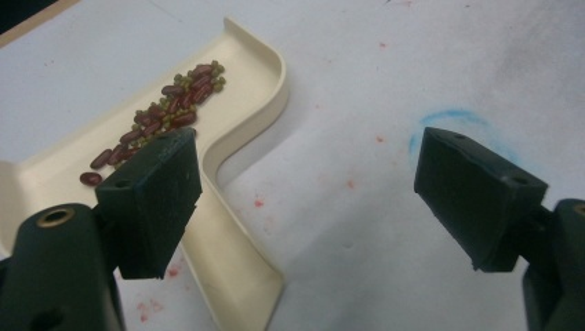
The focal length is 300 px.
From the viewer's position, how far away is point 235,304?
0.124 metres

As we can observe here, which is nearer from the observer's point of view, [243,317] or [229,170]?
[243,317]

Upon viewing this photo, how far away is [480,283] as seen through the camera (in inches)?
4.32

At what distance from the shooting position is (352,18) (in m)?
0.205

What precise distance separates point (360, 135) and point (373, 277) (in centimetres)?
7.0

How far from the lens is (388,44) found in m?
0.184

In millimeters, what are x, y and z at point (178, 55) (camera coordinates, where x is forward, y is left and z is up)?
(227, 86, 83)

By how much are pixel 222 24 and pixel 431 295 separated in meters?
0.231

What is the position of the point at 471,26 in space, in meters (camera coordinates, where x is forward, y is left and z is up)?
(0.177, -0.108, 0.083)

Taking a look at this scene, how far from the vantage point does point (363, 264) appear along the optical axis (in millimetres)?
122

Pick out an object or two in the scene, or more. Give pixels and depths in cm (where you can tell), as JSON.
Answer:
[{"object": "pan", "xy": [264, 83], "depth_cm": 19.0}, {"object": "faint blue ring", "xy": [447, 116]}, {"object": "beans", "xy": [171, 112], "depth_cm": 18.7}]

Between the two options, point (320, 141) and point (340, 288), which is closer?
point (340, 288)

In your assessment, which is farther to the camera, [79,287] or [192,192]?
[192,192]

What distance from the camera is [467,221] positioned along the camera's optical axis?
81 millimetres

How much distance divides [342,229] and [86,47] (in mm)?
279

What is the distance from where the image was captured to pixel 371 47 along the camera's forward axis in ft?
0.611

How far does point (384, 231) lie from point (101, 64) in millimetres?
254

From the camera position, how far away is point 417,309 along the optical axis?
0.110 metres
